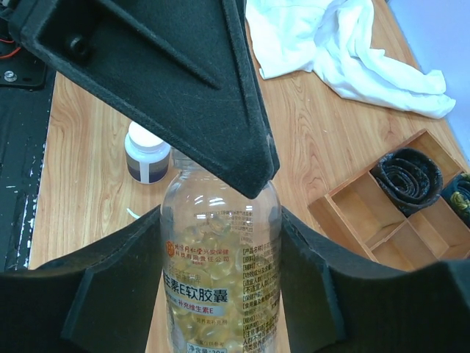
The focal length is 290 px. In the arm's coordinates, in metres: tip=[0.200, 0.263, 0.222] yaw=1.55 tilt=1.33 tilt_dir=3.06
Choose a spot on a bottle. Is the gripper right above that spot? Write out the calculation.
Bottle: at (221, 238)
Where the gripper would land: (220, 212)
Gap right in the picture ≈ -0.007 m
Gap up in the picture ≈ -0.022 m
Picture right, in the arm's axes = (cos(yaw), sin(yaw)) = (cos(1.55), sin(1.55)) = (0.021, 1.000)
Picture up, in the arm's axes = (-sin(yaw), cos(yaw)) = (-1.000, 0.021)
Move = gap right × picture right + gap up × picture up = -0.007 × (0.021, 1.000) + (-0.022) × (-1.000, 0.021) = (0.022, -0.007) m
New position = tip + move = (0.200, 0.263) + (0.022, -0.007) = (0.222, 0.256) m
Distance to move = √(0.022² + (-0.007)²) = 0.023 m
Lined up (within 0.02 m)? 0.023 ≥ 0.02, so no
